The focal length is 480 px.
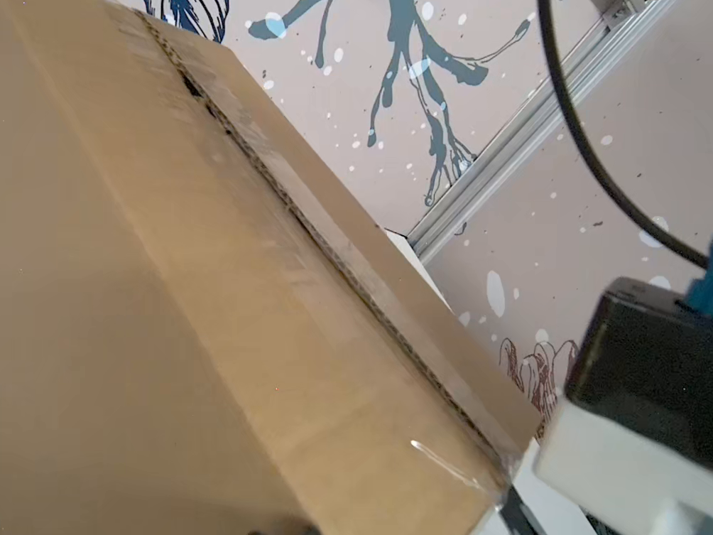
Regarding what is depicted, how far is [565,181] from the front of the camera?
716 millimetres

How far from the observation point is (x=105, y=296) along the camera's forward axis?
4.94 inches

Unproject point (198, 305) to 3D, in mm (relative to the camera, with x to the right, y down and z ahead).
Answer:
(-40, 9, 116)

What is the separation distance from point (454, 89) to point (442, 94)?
1.7 centimetres

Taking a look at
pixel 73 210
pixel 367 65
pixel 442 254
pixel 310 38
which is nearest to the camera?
pixel 73 210

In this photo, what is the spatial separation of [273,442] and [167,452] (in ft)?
0.111

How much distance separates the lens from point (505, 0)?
2.043 feet

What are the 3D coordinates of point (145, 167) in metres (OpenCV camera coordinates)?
(-0.065, -0.029, 0.140)

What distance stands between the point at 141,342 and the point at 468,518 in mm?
94

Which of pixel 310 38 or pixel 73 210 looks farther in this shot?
pixel 310 38

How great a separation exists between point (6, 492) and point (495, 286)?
2.242ft

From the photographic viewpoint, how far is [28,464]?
15.6 centimetres

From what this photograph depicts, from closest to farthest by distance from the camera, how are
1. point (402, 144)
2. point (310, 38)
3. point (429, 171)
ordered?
point (310, 38) → point (402, 144) → point (429, 171)

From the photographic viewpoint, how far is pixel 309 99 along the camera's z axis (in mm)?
595

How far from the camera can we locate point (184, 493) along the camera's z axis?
0.367 ft

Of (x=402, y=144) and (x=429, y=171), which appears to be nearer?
(x=402, y=144)

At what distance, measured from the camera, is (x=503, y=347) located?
732 mm

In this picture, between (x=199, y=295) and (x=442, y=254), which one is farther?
(x=442, y=254)

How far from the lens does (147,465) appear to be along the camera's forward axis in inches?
4.68

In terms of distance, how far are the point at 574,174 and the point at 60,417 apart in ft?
2.317

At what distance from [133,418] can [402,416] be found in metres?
0.075

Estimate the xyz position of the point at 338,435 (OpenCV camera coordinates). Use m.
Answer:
(-0.005, 0.038, 0.117)

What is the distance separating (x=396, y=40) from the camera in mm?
597
